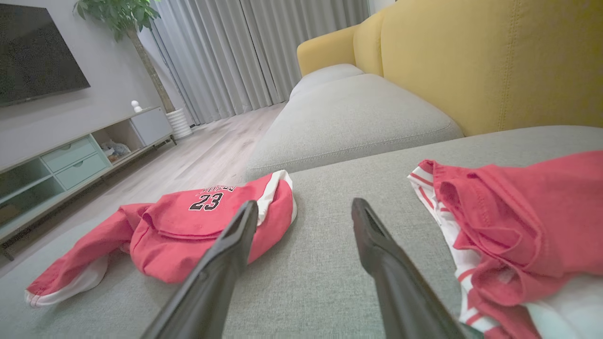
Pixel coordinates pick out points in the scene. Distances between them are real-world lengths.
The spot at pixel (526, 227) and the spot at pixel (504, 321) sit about 61mm from each other.
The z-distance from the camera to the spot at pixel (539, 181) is 160mm.
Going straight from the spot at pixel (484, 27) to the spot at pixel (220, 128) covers 3016mm.
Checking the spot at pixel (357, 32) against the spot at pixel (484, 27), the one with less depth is the spot at pixel (484, 27).
